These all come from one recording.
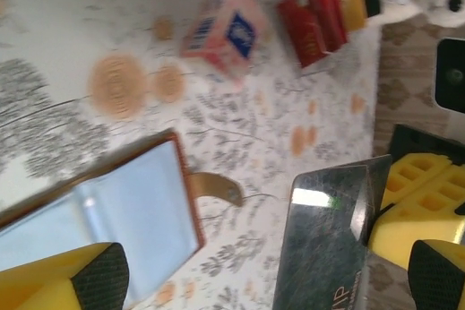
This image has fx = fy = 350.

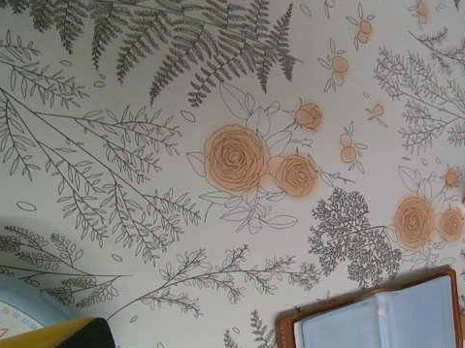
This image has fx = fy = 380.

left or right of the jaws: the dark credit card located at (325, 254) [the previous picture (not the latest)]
Right.

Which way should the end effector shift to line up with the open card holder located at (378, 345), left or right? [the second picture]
Right.

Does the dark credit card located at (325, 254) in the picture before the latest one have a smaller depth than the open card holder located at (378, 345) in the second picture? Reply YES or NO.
YES.

